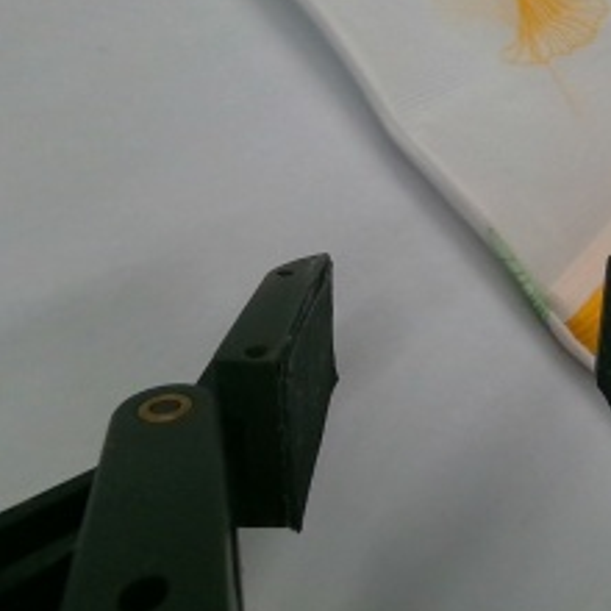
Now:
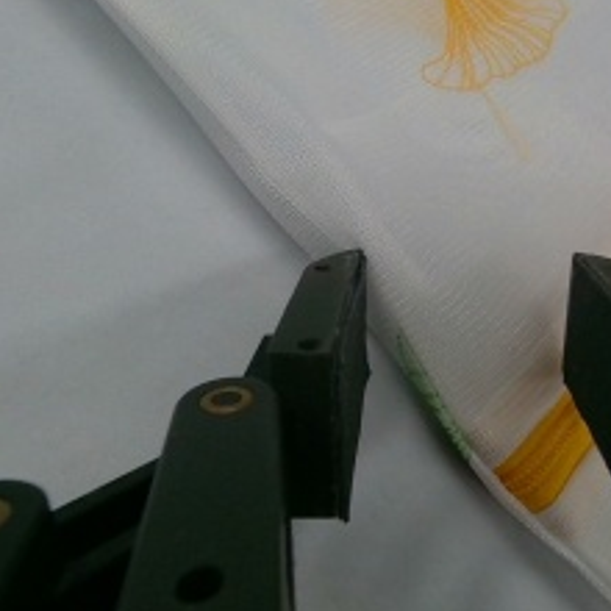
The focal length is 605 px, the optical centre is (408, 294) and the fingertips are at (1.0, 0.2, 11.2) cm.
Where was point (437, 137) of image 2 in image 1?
[511, 100]
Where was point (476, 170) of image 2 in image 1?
[540, 124]
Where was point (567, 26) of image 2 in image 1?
[609, 19]
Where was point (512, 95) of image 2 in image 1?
[569, 67]
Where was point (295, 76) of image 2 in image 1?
[411, 54]
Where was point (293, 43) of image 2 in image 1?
[408, 30]
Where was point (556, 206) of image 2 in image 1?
[601, 153]
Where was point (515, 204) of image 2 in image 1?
[569, 149]
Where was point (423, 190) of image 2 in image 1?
[502, 137]
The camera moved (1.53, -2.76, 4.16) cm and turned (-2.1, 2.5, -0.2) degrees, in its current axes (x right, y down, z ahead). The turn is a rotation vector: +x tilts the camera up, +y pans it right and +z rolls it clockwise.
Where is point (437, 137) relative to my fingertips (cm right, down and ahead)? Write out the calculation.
Same point in image 1: (511, 100)
Lens distortion: small
With the camera's turn undone = (511, 100) rotated by (2.1, -2.5, 0.2) degrees = (486, 77)
Parallax in y = 77 - 137 = -60 px
Pixels from centre = 77 - 294 = -217 px
Depth = (focal length * move down - pixels from centre * move ahead) / parallax = (605 * (-2.76) - (-217) * 4.16) / (-60) = (-1669.8 - (-902.72)) / (-60) = -767.08 / (-60) = 12.8 cm
Right of the camera = (x - centre x) * depth / focal length = (437 - 408) * 12.8 / 605 = 0.6 cm
Down from the camera = (y - centre y) * depth / focal length = (137 - 294) * 12.8 / 605 = -3.3 cm
Offset = (right, down, depth) - fingertips = (0.6, -3.3, 12.8) - (1.0, 0.2, 11.2) = (-0.4, -3.5, 1.6) cm
Between the fingers? no
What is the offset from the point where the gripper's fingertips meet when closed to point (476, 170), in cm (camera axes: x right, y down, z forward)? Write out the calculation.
Same point in image 1: (540, 124)
Lens distortion: small
With the camera's turn undone = (540, 124) rotated by (2.1, -2.5, 0.2) degrees = (515, 102)
Parallax in y = 102 - 170 = -68 px
Pixels from centre = 102 - 294 = -192 px
Depth = (focal length * move down - pixels from centre * move ahead) / parallax = (605 * (-2.76) - (-192) * 4.16) / (-68) = (-1669.8 - (-798.72)) / (-68) = -871.08 / (-68) = 12.8 cm
Right of the camera = (x - centre x) * depth / focal length = (476 - 408) * 12.8 / 605 = 1.4 cm
Down from the camera = (y - centre y) * depth / focal length = (170 - 294) * 12.8 / 605 = -2.6 cm
Offset = (right, down, depth) - fingertips = (1.4, -2.6, 12.8) - (1.0, 0.2, 11.2) = (0.4, -2.8, 1.6) cm
Between the fingers? no
